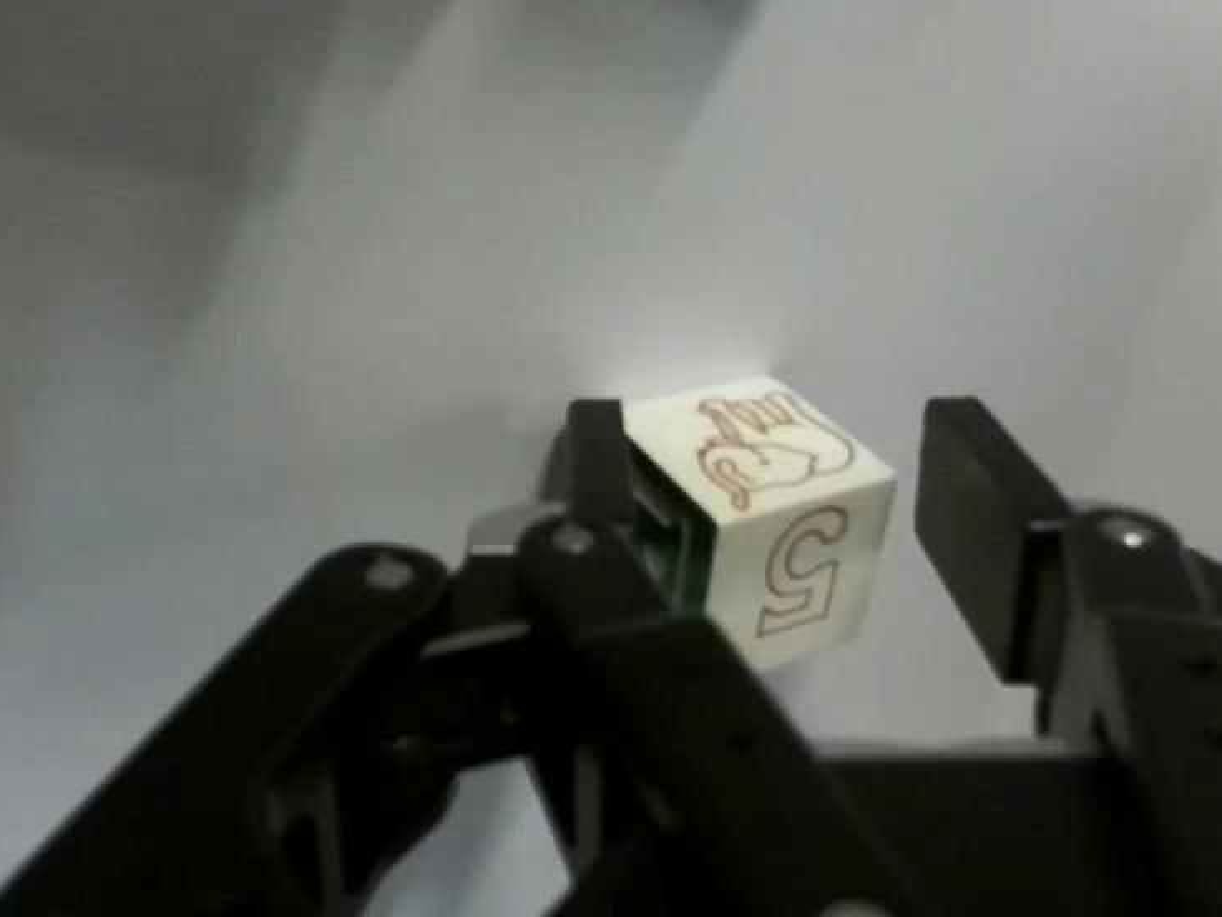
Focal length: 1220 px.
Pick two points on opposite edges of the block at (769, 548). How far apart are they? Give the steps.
Actual size ≈ 4.2 cm
Edges: (754, 377), (780, 665)
Apparent size = √((780 − 754)² + (665 − 377)²) = 289 px
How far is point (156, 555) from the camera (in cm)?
15.1
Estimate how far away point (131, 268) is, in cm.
13.4
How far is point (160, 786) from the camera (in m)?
0.091
